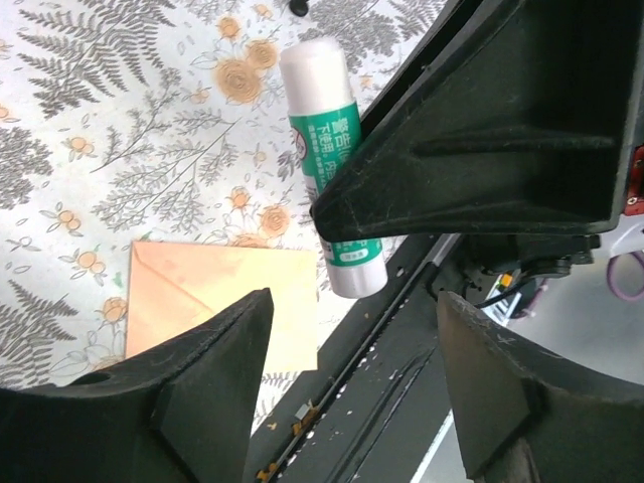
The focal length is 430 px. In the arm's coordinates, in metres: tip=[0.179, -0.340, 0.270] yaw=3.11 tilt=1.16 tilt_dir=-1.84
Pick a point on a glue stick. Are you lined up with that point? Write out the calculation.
Glue stick: at (320, 98)
Spot straight below the gripper: (353, 300)
Error right in the image ≈ -0.032 m
Error up in the image ≈ 0.047 m
Image right, in the arm's axes = (cos(yaw), sin(yaw)) = (cos(3.11), sin(3.11)) = (-1.000, 0.032)
Image up, in the arm's axes = (-sin(yaw), cos(yaw)) = (-0.032, -1.000)
Move = error right × image right + error up × image up = -0.032 × (-1.000, 0.032) + 0.047 × (-0.032, -1.000) = (0.030, -0.048) m
Target = tip + move = (0.179, -0.340) + (0.030, -0.048) = (0.209, -0.388) m
Length of the move = √(0.030² + (-0.048)²) = 0.057 m
Lined up (within 0.02 m)? 0.057 ≥ 0.02, so no
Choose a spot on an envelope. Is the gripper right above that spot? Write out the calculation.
Envelope: at (189, 279)
Spot straight below the gripper: (353, 300)
Error right in the image ≈ -0.022 m
Error up in the image ≈ 0.039 m
Image right, in the arm's axes = (cos(yaw), sin(yaw)) = (cos(3.11), sin(3.11)) = (-1.000, 0.032)
Image up, in the arm's axes = (-sin(yaw), cos(yaw)) = (-0.032, -1.000)
Move = error right × image right + error up × image up = -0.022 × (-1.000, 0.032) + 0.039 × (-0.032, -1.000) = (0.021, -0.040) m
Target = tip + move = (0.179, -0.340) + (0.021, -0.040) = (0.200, -0.380) m
Length of the move = √(0.021² + (-0.040)²) = 0.045 m
Lined up (within 0.02 m)? 0.045 ≥ 0.02, so no
